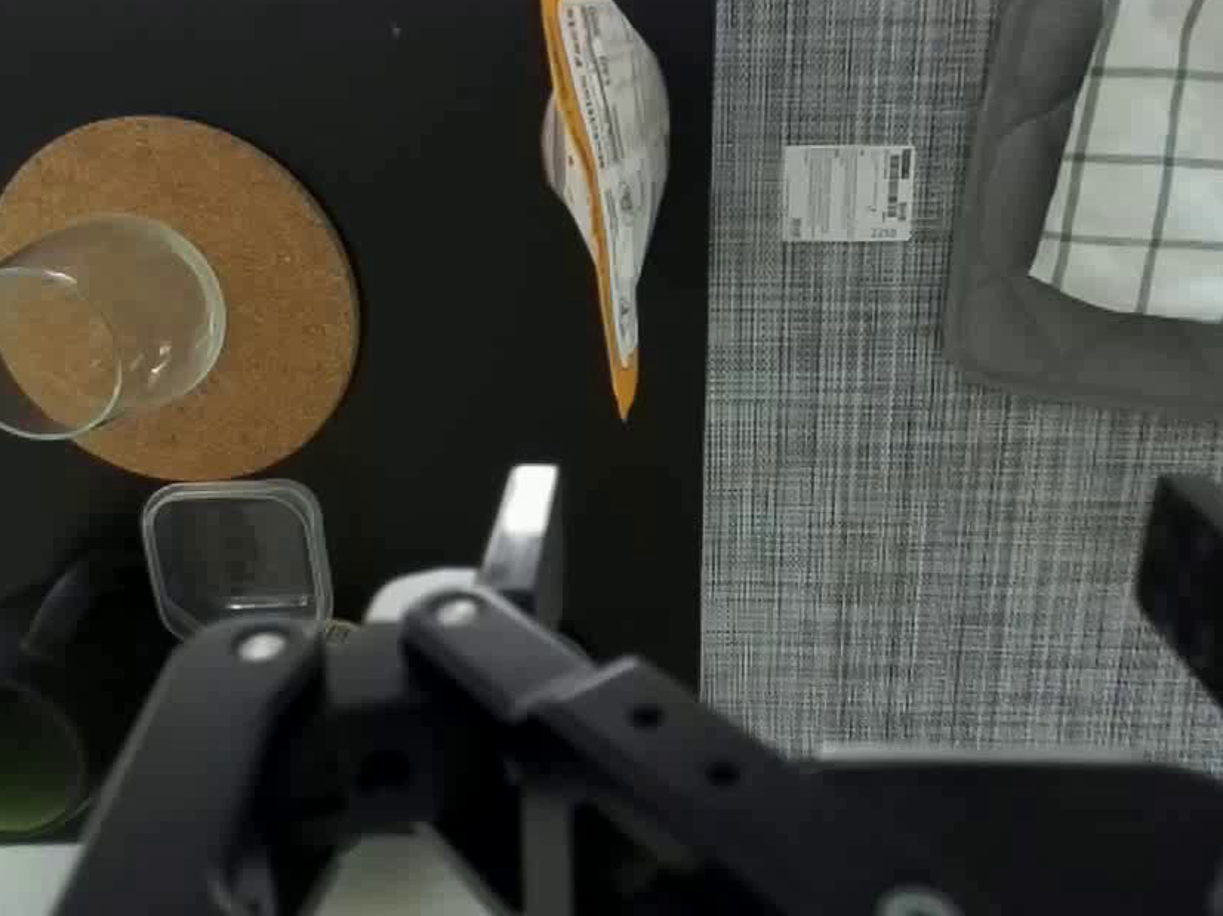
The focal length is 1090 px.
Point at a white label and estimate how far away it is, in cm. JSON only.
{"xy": [850, 193], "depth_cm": 51.0}
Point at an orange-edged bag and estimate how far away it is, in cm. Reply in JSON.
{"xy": [618, 145], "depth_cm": 37.8}
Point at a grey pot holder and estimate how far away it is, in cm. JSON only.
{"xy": [1108, 363], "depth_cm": 52.2}
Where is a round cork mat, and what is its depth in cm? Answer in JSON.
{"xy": [286, 293], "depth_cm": 52.7}
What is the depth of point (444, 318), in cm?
53.6
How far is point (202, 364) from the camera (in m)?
0.496
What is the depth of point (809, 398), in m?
0.543
